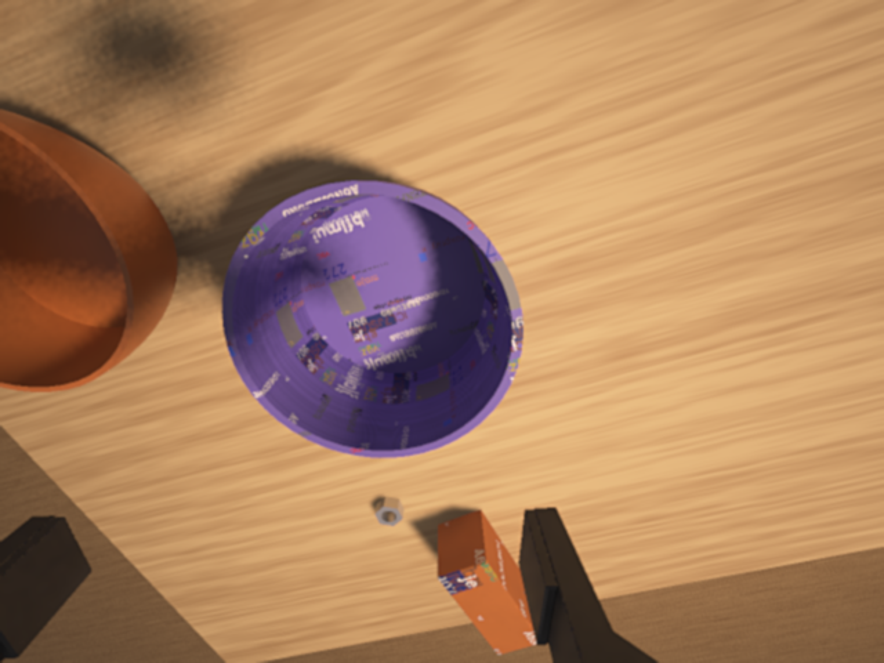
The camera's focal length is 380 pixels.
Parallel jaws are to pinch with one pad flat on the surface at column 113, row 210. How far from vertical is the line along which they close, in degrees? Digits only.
86

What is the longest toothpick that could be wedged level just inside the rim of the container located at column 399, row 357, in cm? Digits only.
12.1

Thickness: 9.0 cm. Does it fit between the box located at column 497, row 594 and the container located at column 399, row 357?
Yep.

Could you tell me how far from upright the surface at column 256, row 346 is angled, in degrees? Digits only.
2

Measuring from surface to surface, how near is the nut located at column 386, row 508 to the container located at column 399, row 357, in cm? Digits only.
10.9

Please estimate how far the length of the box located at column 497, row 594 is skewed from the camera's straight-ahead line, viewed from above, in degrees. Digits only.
29

